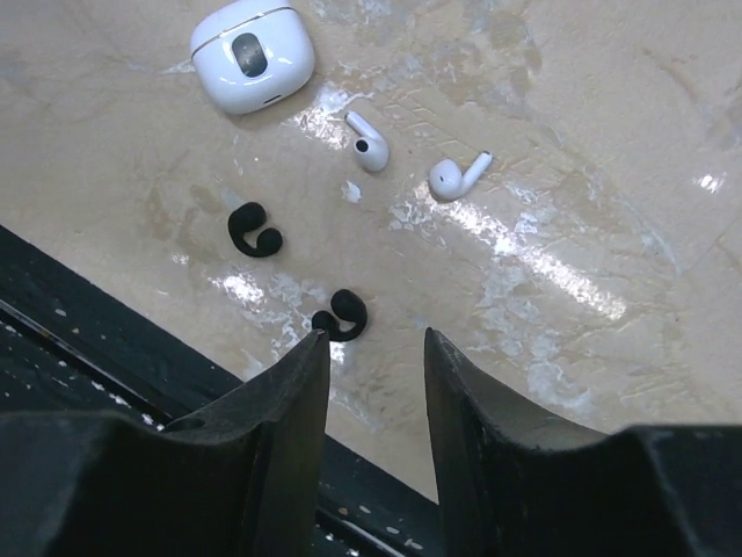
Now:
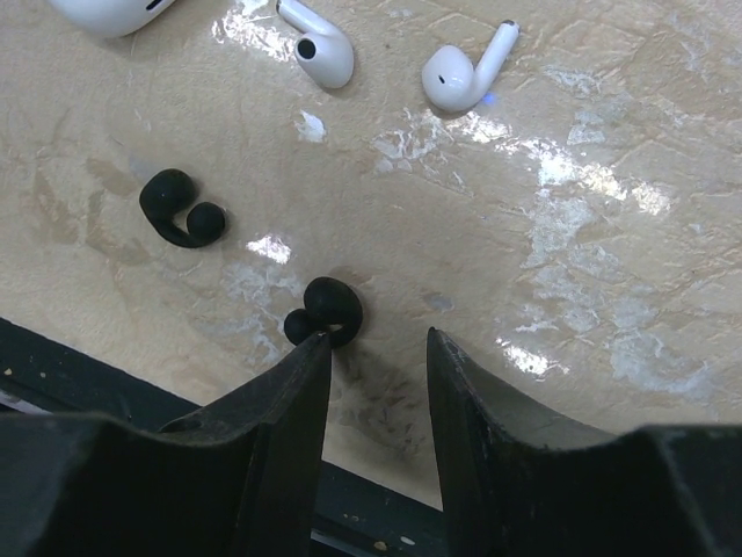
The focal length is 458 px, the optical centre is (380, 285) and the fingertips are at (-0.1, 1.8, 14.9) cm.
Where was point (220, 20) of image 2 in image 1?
[306, 115]
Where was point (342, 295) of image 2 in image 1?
[358, 302]
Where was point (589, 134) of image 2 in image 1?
[528, 227]
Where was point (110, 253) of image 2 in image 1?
[191, 251]
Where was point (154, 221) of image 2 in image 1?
[233, 234]
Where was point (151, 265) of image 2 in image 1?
[219, 264]
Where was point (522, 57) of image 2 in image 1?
[492, 173]
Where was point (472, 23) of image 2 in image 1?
[464, 148]
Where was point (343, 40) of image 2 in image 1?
[384, 143]
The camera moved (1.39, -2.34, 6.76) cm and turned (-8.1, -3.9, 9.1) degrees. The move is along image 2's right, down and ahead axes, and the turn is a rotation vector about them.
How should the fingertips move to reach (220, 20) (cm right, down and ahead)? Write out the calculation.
Match in image 1: (306, 115)
Lens distortion: small
With the camera's turn undone = (306, 115) rotated by (8.1, 3.9, -9.1) degrees = (301, 52)
Shift in x = 301 - 220 = 81 px
Pixels from centre = 301 - 380 = -79 px
Depth = (focal length * move right - pixels from centre * move ahead) / shift = (458 * 1.39 - (-79) * 6.76) / 81 = (636.62 - (-534.04)) / 81 = 1170.66 / 81 = 14.5 cm
Right of the camera: about -5.1 cm
Down from the camera: about -8.6 cm
From the fingertips = (right, down, depth) - fingertips = (-5.1, -8.6, 14.5) - (-0.1, 1.8, 14.9) = (-5.0, -10.4, -0.4) cm
Between the fingers? no
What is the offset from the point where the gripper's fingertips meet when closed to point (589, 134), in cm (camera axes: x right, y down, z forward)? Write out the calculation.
Match in image 1: (528, 227)
Lens distortion: small
With the camera's turn undone = (528, 227) rotated by (8.1, 3.9, -9.1) degrees = (552, 131)
Shift in x = 552 - 589 = -37 px
Pixels from centre = 552 - 380 = 172 px
Depth = (focal length * move right - pixels from centre * move ahead) / shift = (458 * 1.39 - 172 * 6.76) / (-37) = (636.62 - 1162.72) / (-37) = -526.1 / (-37) = 14.2 cm
Right of the camera = (x - centre x) * depth / focal length = (589 - 380) * 14.2 / 458 = 6.5 cm
Down from the camera = (y - centre y) * depth / focal length = (134 - 285) * 14.2 / 458 = -4.7 cm
From the fingertips = (right, down, depth) - fingertips = (6.5, -4.7, 14.2) - (-0.1, 1.8, 14.9) = (6.6, -6.5, -0.7) cm
Between the fingers? no
